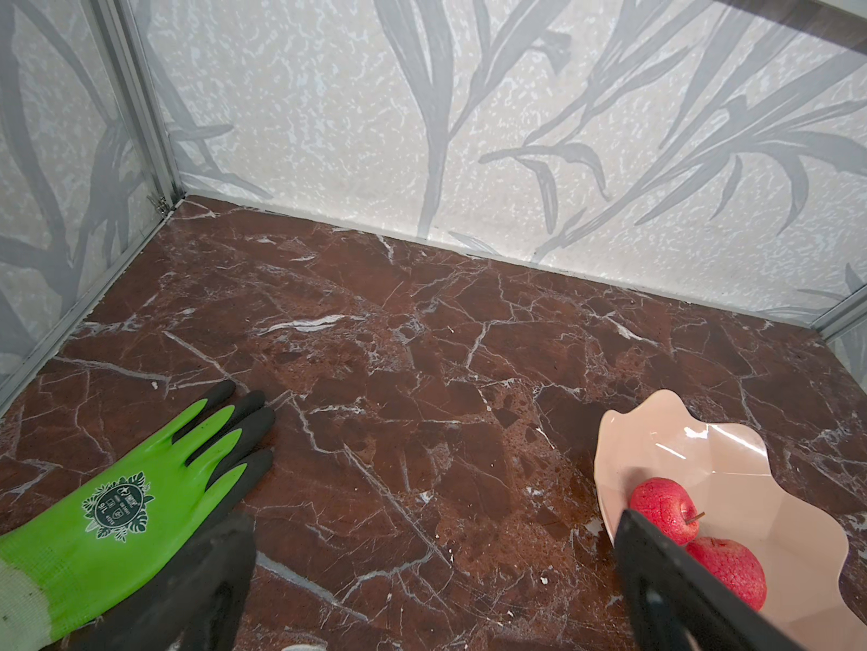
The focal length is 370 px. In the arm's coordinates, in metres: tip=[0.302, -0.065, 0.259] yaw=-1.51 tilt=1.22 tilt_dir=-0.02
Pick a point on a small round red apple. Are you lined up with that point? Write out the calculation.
Small round red apple: pixel (661, 500)
Going straight down, the gripper lands at: (351, 635)
Gap right in the picture: about 0.268 m
Gap up in the picture: about 0.090 m
Picture right, in the arm's axes = (cos(yaw), sin(yaw)) = (cos(-1.51), sin(-1.51)) = (0.061, -0.998)
Picture up, in the arm's axes = (-sin(yaw), cos(yaw)) = (0.998, 0.061)
Move = gap right * picture right + gap up * picture up = 0.268 * (0.061, -0.998) + 0.090 * (0.998, 0.061) = (0.106, -0.262) m
Target = tip + move = (0.302, -0.065) + (0.106, -0.262) = (0.408, -0.327) m
Distance to move = sqrt(0.106^2 + (-0.262)^2) = 0.283 m
Lined up (within 0.02 m)? 0.283 >= 0.02, so no
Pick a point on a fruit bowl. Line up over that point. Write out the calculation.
Fruit bowl: pixel (654, 441)
Going straight down, the gripper lands at: (351, 635)
Gap right in the picture: about 0.309 m
Gap up in the picture: about 0.159 m
Picture right, in the arm's axes = (cos(yaw), sin(yaw)) = (cos(-1.51), sin(-1.51)) = (0.061, -0.998)
Picture up, in the arm's axes = (-sin(yaw), cos(yaw)) = (0.998, 0.061)
Move = gap right * picture right + gap up * picture up = 0.309 * (0.061, -0.998) + 0.159 * (0.998, 0.061) = (0.178, -0.299) m
Target = tip + move = (0.302, -0.065) + (0.178, -0.299) = (0.480, -0.364) m
Distance to move = sqrt(0.178^2 + (-0.299)^2) = 0.348 m
Lined up already (within 0.02 m)? 0.348 >= 0.02, so no
